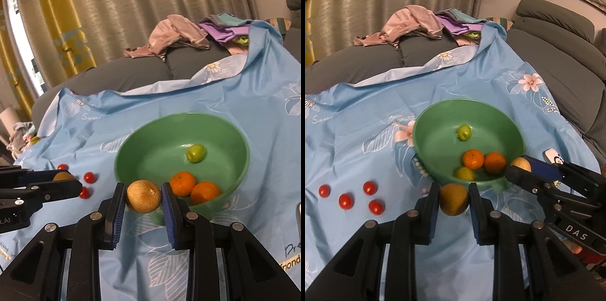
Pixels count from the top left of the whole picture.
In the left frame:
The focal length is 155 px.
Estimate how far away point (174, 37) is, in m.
0.473
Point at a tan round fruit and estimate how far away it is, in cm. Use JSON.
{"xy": [144, 196], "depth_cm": 10.4}
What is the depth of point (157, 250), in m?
0.178
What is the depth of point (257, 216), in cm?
15.9
